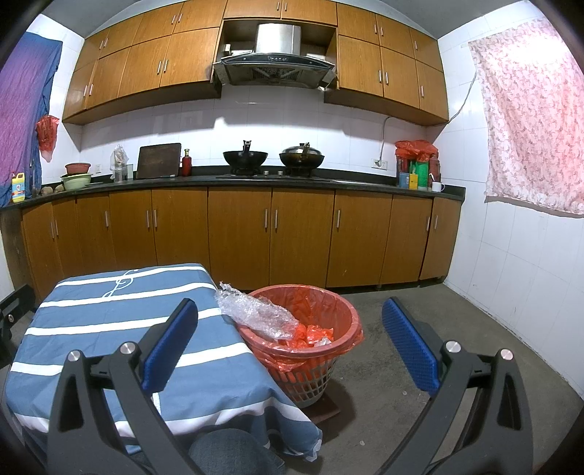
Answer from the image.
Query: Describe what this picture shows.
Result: A kitchen with curved wooden cabinets, a dark countertop with two pans under a range hood, a table with a blue and white striped cloth, and a red basket lined with plastic, seen past gripper fingers with blue pads.
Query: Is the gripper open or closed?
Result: It is open.
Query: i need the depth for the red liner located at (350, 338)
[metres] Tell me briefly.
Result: 0.40 meters.
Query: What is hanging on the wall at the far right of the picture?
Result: It is a pink and white patterned curtain.
